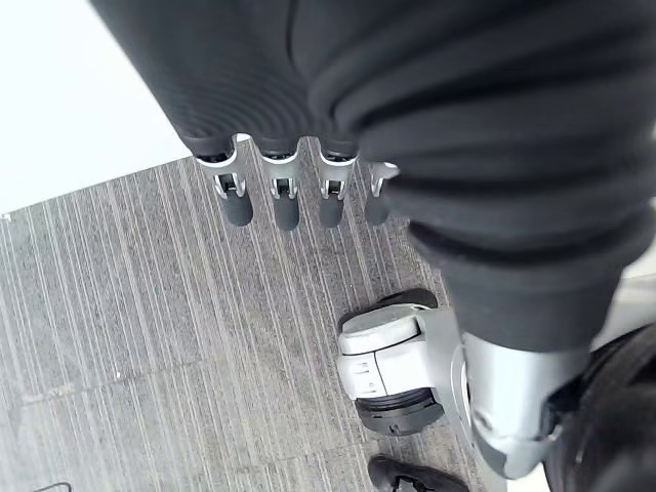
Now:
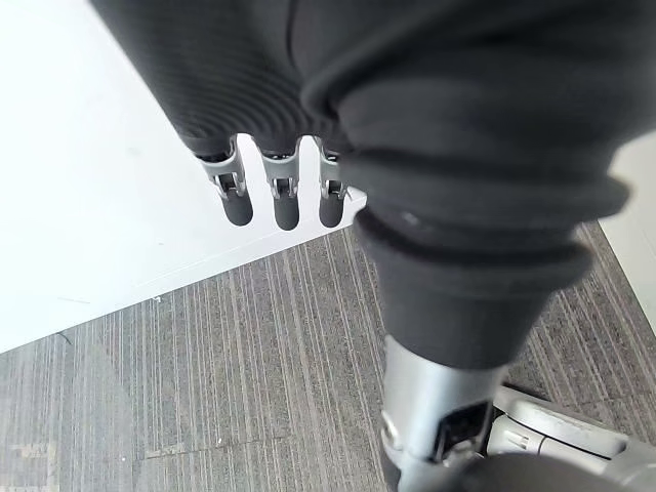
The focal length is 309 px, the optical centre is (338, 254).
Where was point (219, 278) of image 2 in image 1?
[94, 191]
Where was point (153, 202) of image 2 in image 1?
out of view
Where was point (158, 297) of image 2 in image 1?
[7, 215]
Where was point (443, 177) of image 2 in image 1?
on the gripper
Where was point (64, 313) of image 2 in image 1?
out of view
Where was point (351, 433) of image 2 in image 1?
[263, 350]
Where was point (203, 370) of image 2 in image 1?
[86, 302]
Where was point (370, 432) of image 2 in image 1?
[282, 347]
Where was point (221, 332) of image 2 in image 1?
[105, 258]
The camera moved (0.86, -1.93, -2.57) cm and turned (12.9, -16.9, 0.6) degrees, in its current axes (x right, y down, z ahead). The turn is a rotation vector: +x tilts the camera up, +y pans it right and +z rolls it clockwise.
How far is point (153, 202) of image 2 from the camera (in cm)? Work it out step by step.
Same point in image 1: out of view, so can't triangulate
Estimated depth: about 42.8 cm
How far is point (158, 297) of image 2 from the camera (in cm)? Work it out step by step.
Same point in image 1: (7, 215)
Lens distortion: small
Corrected for the turn = (7, 215) rotated by (-12.9, 16.9, -0.6) degrees = (159, 289)
Parallax in y = 289 - 297 = -8 px, too small to triangulate
Estimated depth: about 79.6 cm
